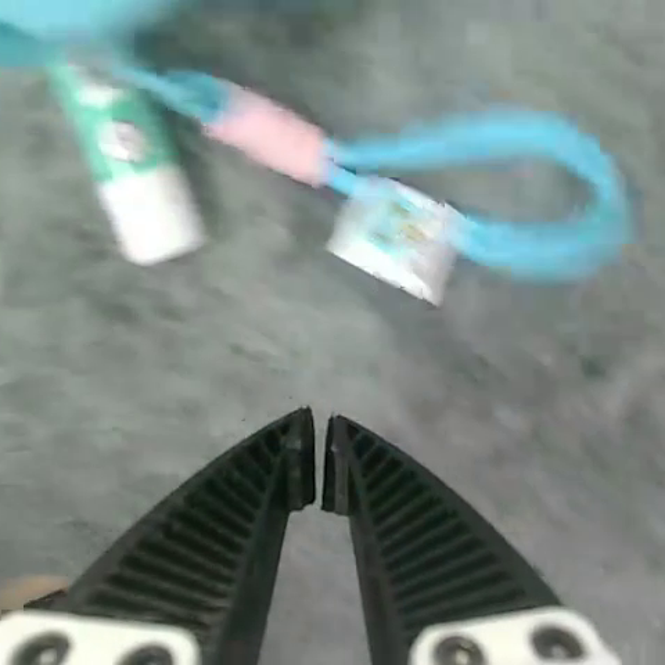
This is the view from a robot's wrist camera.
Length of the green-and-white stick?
53 mm
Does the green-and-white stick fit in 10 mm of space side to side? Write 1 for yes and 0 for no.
0
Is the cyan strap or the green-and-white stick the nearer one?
the green-and-white stick
